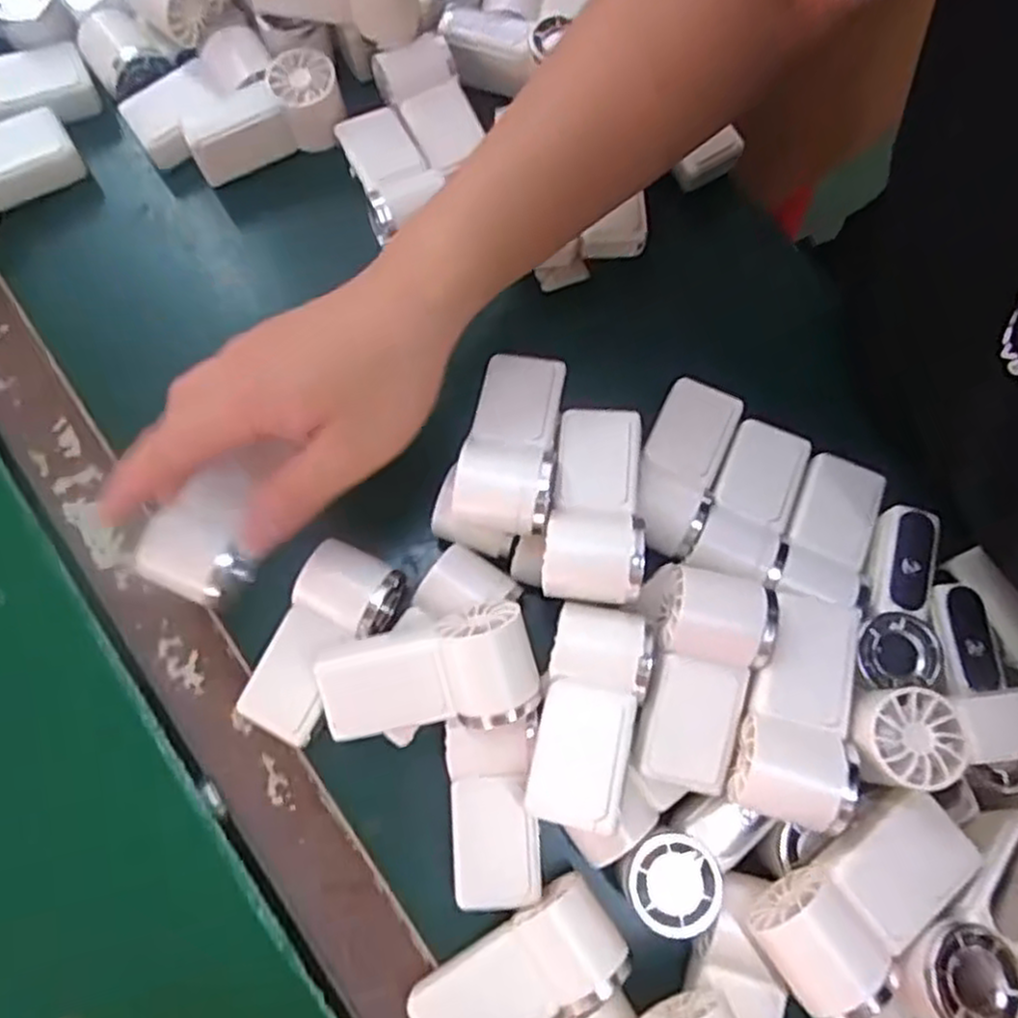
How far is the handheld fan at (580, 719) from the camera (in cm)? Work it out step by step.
Edge pixels: (609, 609), (570, 828)
Real size: about 9.9 cm
Apparent size = sqrt((609 - 570)^2 + (828 - 609)^2) = 222 px
Focal length: about 750 px
Depth = focal length * real size / apparent size = 750 * 9.9 / 222 = 33.4 cm
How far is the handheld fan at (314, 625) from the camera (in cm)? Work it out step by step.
Edge pixels: (370, 554), (265, 731)
Real size: about 10.1 cm
Apparent size = sqrt((370 - 265)^2 + (731 - 554)^2) = 206 px
Depth = focal length * real size / apparent size = 750 * 10.1 / 206 = 36.8 cm
